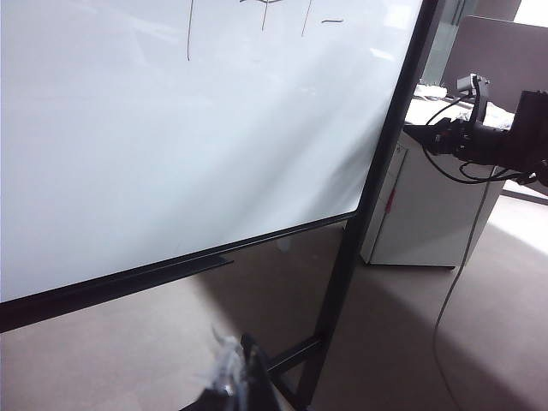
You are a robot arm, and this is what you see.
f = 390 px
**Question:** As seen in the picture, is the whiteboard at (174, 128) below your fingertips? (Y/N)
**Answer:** N.

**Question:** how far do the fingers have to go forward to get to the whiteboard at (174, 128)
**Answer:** Approx. 33.9 cm.

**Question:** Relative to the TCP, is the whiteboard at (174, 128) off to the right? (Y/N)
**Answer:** N

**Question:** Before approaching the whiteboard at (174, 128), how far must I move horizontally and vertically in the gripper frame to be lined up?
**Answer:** Left by 10.8 cm, down by 4.9 cm.

